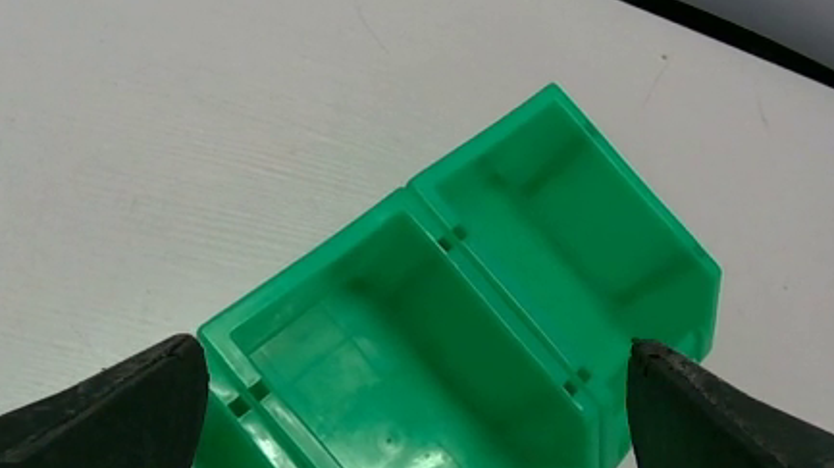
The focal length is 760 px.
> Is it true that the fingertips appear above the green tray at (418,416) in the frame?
yes
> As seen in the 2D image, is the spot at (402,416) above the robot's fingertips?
no
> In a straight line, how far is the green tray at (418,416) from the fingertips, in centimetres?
25.5 cm
